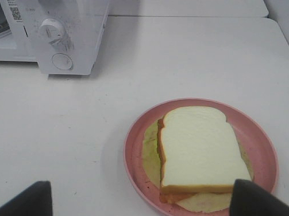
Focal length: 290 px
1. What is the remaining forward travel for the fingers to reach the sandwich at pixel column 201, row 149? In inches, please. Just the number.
9.3
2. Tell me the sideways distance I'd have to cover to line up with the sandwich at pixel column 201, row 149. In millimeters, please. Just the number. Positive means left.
-84
